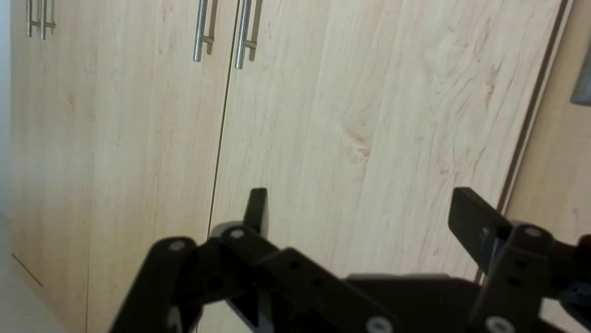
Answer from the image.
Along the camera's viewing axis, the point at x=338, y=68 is 42.6 centimeters out.
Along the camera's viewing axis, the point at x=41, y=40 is 89.1 centimeters out.
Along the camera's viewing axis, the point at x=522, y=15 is 31.7 centimeters out.
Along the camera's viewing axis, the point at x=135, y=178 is 69.9 centimeters out.
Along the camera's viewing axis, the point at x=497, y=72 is 33.2 centimeters out.
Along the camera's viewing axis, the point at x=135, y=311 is 8.1 centimeters out.
